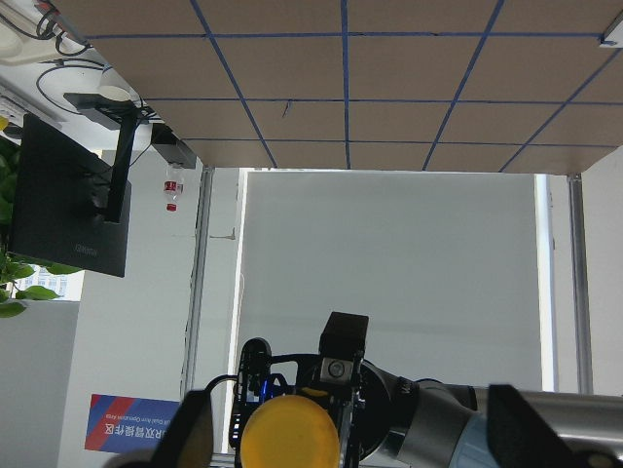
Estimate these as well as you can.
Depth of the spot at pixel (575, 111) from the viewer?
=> 1026mm.
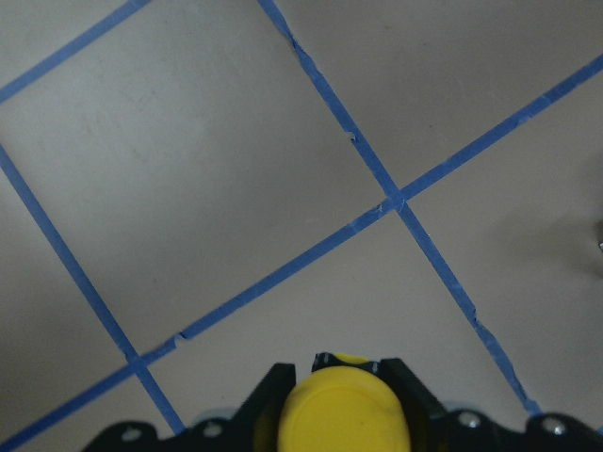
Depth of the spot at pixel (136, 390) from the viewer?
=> 347mm.
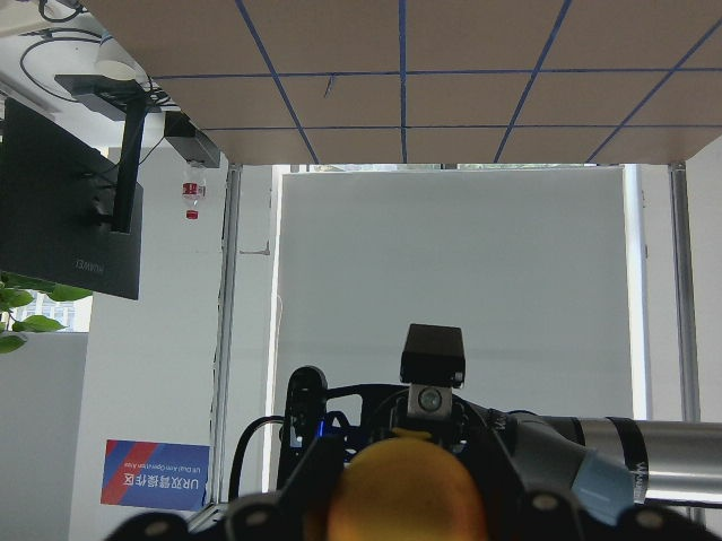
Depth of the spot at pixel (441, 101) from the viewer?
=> 1070mm.
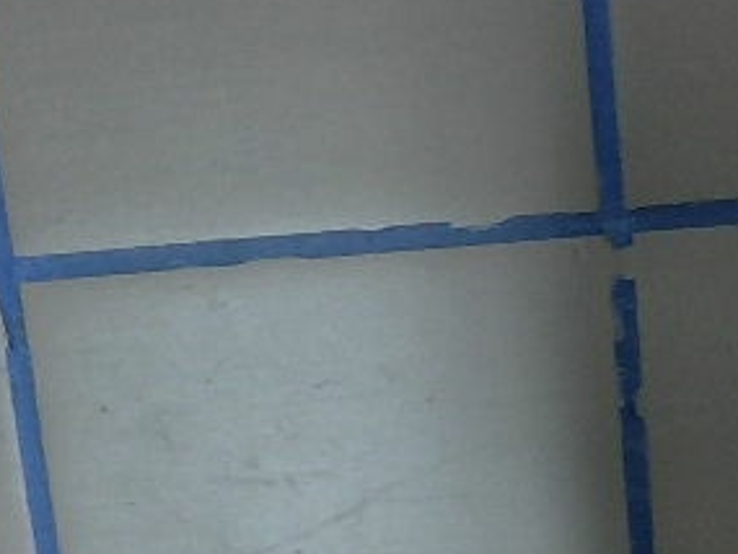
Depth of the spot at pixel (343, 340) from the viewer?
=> 475mm.
